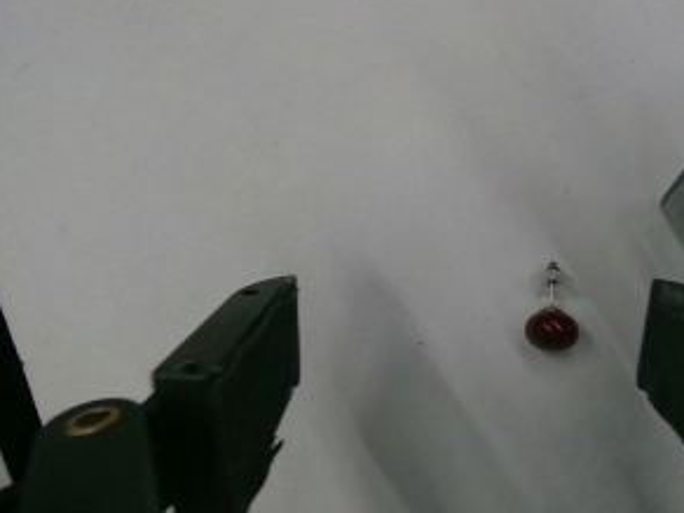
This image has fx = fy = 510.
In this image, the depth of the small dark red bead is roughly 10.9 centimeters.
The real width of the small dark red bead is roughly 1.1 centimeters.
